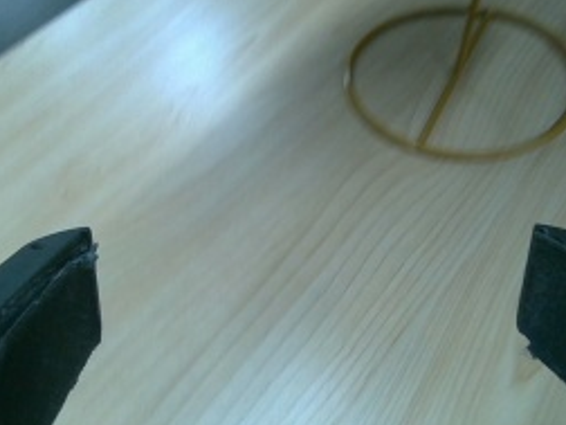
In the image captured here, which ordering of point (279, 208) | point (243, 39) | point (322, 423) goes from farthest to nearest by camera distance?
point (243, 39) > point (279, 208) > point (322, 423)

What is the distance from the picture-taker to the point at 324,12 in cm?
44.5

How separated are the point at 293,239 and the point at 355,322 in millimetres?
68

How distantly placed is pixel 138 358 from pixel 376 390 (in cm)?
13.8

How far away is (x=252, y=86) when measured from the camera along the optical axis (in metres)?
0.401

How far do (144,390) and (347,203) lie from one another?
173 mm

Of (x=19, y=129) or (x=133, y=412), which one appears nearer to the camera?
(x=133, y=412)

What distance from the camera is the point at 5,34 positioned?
1.515 metres

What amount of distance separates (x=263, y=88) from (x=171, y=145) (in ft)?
0.291

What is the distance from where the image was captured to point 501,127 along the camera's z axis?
35.5 centimetres

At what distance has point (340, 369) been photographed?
0.272 meters

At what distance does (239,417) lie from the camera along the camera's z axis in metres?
0.263

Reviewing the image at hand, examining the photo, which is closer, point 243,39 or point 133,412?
point 133,412

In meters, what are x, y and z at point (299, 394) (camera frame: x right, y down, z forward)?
(0.009, 0.100, 0.267)

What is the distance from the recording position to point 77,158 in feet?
1.232

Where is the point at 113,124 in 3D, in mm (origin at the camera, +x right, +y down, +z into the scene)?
(-139, -71, 392)

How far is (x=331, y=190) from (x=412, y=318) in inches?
4.01

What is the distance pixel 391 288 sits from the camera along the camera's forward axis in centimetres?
29.6

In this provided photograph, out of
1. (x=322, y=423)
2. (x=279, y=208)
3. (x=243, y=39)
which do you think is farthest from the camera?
(x=243, y=39)

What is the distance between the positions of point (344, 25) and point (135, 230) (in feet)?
0.835

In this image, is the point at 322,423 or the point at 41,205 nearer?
the point at 322,423

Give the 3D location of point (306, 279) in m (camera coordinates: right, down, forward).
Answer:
(0.014, 0.042, 0.304)

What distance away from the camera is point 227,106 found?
390mm
